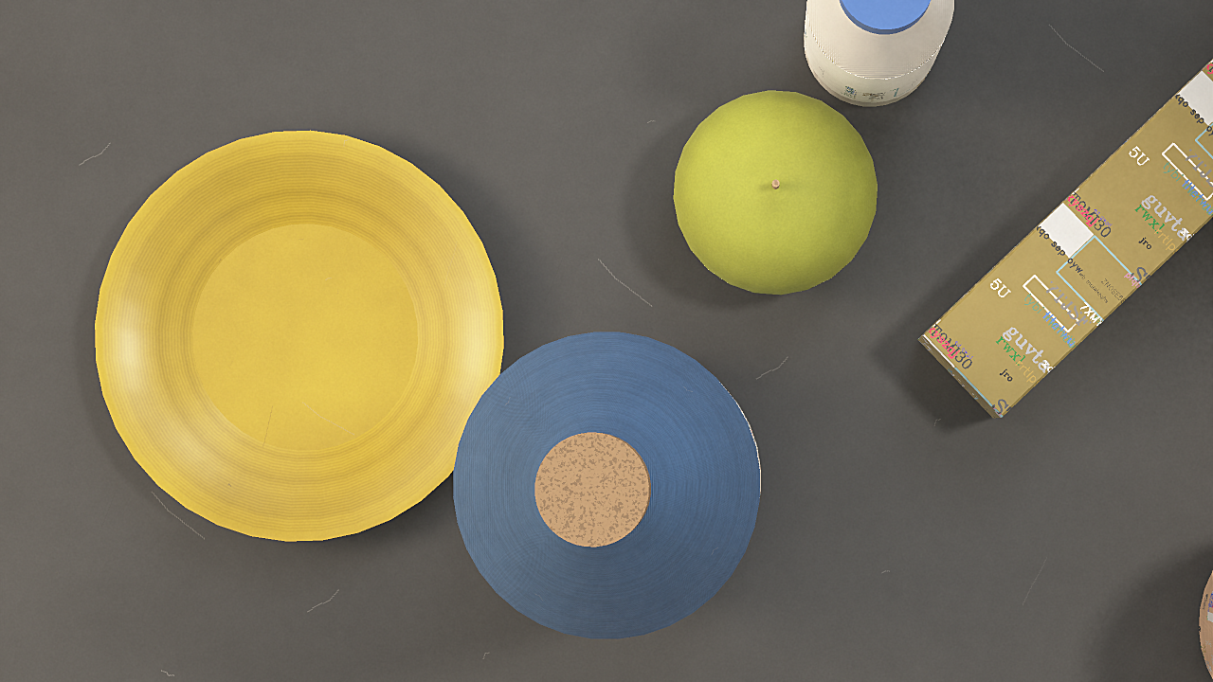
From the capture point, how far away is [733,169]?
1.104m

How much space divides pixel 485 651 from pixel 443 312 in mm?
122

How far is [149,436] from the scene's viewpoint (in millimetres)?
1157

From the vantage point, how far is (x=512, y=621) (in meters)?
1.166

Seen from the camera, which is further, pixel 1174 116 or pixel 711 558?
pixel 1174 116

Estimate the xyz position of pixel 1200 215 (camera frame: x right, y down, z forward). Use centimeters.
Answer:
(20.3, -4.3, 111.5)

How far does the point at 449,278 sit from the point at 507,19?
9.7cm

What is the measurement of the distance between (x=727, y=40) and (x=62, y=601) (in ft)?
1.026

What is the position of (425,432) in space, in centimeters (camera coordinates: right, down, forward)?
(-6.4, 3.2, 115.7)

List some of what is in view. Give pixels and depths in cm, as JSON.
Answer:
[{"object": "bottle", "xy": [606, 485], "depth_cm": 85.5}]

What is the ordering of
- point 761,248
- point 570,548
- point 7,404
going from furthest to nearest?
point 7,404 → point 761,248 → point 570,548

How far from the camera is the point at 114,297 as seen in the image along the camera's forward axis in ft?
3.797

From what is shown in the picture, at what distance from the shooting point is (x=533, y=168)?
1.170 meters

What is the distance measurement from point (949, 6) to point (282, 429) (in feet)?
0.949

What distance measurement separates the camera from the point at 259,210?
3.827ft

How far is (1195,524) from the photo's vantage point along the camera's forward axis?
115.5cm

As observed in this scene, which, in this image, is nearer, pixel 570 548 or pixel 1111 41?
pixel 570 548

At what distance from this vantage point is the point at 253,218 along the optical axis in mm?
1168
